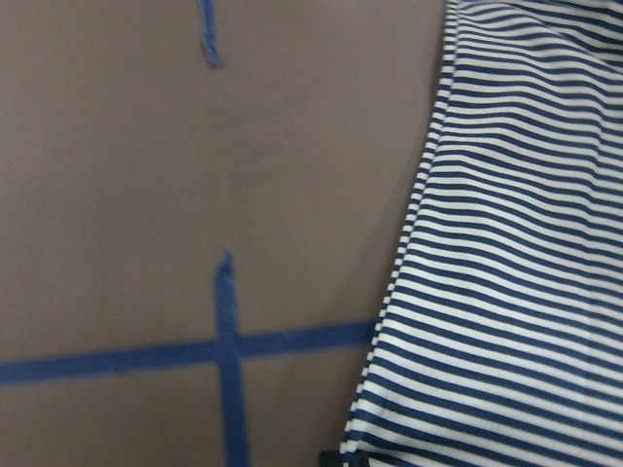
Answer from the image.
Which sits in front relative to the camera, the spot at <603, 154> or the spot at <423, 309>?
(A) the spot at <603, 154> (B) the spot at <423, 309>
B
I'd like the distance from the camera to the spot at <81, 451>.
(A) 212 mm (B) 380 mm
A
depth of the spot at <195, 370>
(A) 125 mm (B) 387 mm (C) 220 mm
C
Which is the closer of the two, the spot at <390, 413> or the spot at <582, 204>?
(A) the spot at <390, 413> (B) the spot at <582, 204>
A
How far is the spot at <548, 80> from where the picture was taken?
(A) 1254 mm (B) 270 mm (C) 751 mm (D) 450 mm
B
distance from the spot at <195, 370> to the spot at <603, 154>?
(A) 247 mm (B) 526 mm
A
